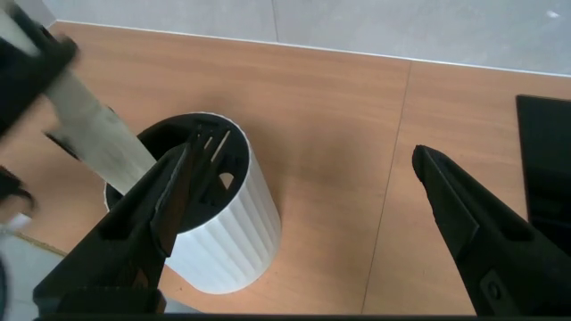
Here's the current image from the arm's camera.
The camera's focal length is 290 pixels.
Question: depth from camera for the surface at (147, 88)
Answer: 0.731 meters

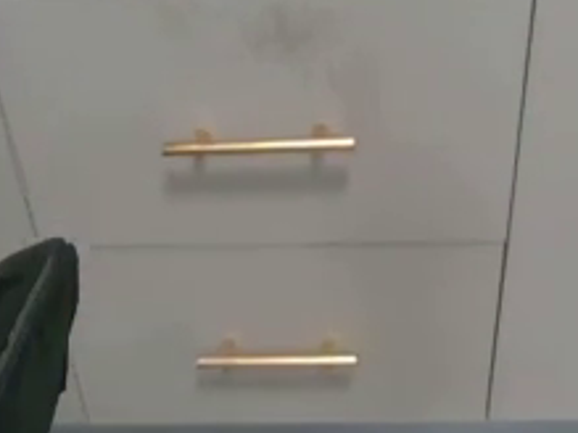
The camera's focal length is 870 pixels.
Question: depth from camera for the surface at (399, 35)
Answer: 0.650 meters

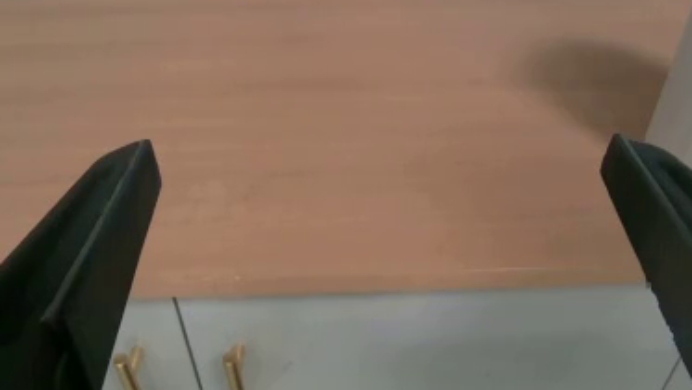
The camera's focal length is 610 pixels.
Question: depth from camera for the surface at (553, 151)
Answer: 0.500 meters

